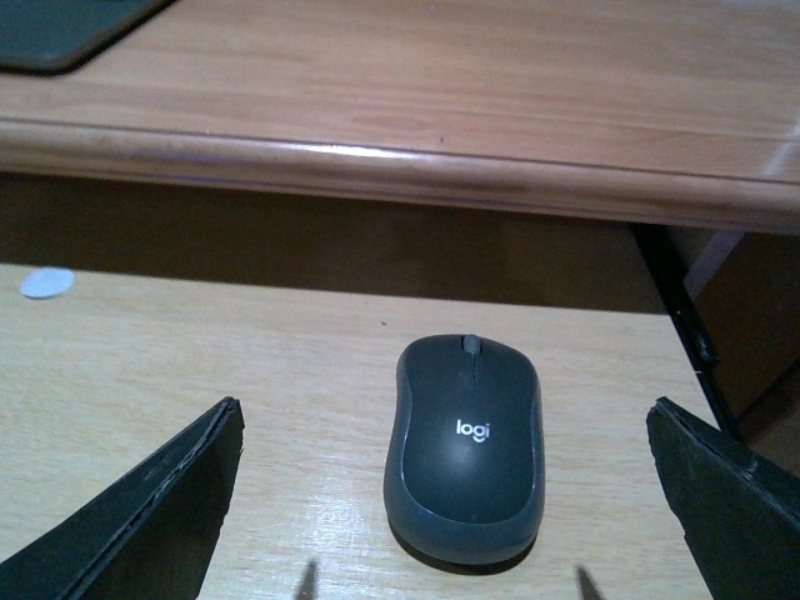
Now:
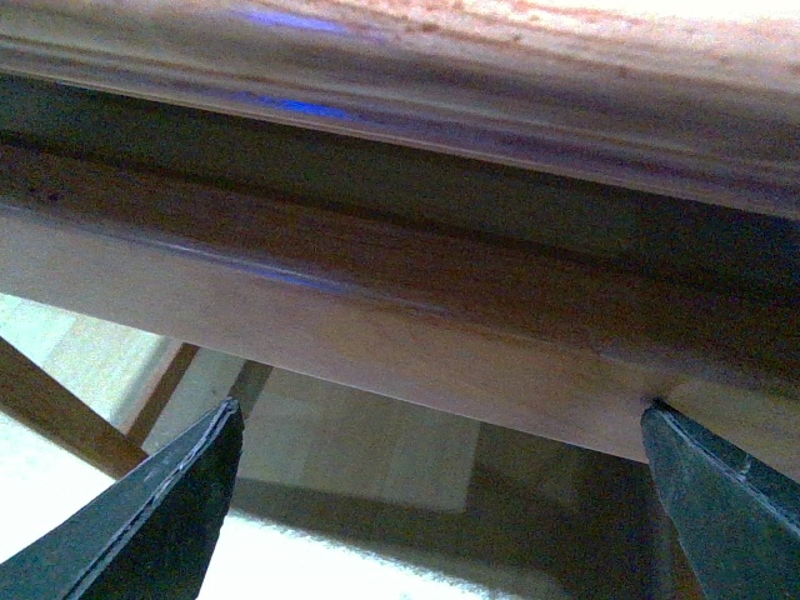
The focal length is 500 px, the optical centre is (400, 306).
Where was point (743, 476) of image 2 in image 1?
on the gripper
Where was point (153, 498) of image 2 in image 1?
on the gripper
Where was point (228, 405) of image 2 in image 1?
on the gripper
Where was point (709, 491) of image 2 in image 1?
on the gripper
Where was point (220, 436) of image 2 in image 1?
on the gripper
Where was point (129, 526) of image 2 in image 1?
on the gripper
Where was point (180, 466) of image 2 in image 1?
on the gripper
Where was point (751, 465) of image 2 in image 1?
on the gripper
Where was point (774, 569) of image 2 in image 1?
on the gripper
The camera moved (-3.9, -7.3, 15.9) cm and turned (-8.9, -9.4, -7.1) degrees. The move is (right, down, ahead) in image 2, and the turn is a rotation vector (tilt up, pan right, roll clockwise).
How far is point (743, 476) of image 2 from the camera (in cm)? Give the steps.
In image 1: it moves with the camera, so can't triangulate
Estimated depth: about 7.6 cm
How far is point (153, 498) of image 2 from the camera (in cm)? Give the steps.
In image 1: it moves with the camera, so can't triangulate
Estimated depth: about 7.1 cm
